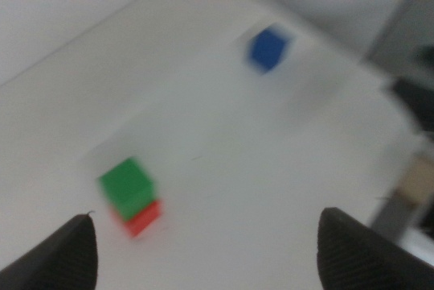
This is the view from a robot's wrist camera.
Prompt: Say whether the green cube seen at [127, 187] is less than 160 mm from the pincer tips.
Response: no

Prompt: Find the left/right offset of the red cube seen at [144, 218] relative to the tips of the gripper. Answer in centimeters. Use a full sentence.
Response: Compared with the fingertips, the red cube seen at [144, 218] sits off to the side by 6.9 cm to the left.

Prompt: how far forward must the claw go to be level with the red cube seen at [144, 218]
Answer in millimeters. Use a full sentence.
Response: In the gripper's forward direction, the gap from the tips to the red cube seen at [144, 218] measures 313 mm.

